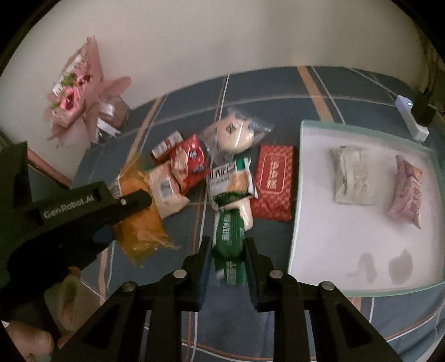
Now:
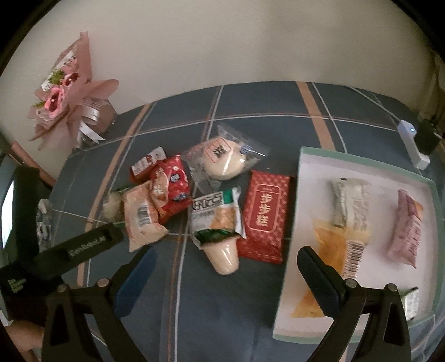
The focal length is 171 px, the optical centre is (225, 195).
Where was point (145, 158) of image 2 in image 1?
[163, 142]
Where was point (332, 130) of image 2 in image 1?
[332, 107]
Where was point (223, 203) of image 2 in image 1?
[237, 170]
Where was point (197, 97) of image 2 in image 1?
[206, 87]
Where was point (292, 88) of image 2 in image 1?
[293, 73]
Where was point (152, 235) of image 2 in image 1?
[174, 205]
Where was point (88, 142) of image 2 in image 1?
[105, 137]
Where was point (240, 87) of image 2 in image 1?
[245, 75]
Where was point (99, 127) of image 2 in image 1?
[114, 122]
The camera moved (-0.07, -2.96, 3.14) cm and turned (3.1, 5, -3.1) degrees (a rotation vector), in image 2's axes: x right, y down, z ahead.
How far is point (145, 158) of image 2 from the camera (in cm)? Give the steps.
Same point in image 1: (163, 142)
Lens distortion: too large to triangulate
Depth by eye ≈ 27.5 cm
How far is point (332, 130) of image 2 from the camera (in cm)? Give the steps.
Same point in image 1: (332, 107)
Lens distortion: too large to triangulate
Depth by eye ≈ 24.8 cm
